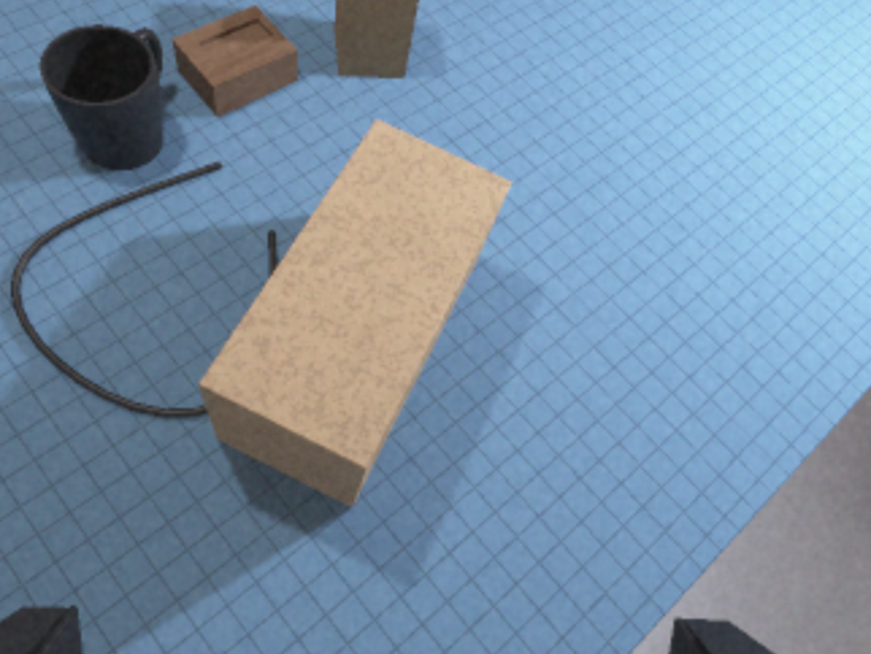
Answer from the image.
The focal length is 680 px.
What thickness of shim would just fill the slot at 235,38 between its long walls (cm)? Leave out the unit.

2.5

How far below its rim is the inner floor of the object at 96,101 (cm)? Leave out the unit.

7.8

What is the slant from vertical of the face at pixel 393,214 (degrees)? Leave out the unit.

90

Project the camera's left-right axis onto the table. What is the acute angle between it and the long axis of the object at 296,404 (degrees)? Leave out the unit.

66

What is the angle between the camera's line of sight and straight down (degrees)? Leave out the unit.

29

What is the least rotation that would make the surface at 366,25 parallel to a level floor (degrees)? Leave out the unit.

90

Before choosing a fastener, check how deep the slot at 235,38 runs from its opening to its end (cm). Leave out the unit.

0.5

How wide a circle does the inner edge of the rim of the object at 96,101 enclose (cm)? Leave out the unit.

7.5

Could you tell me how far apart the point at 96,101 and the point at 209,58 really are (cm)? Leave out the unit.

10.2

